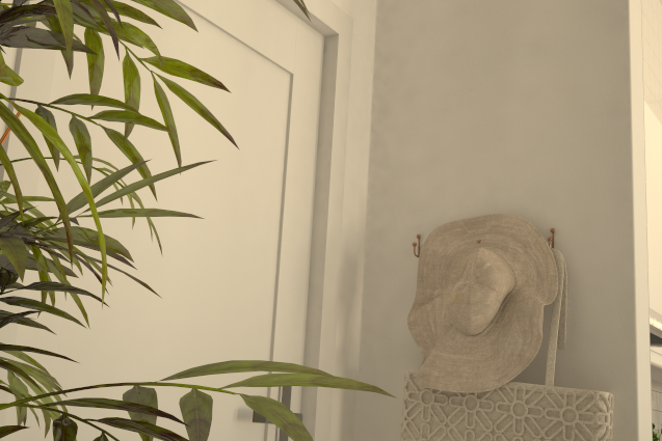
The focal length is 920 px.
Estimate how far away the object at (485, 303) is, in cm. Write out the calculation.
Edges: (481, 215), (481, 393)
True span ~ 37.2 cm
Span in pixels = 393 - 215 = 178 px
Distance from the camera = focal length * true span / span in pixels = 920 * 37.2 / 178 = 192.3 cm
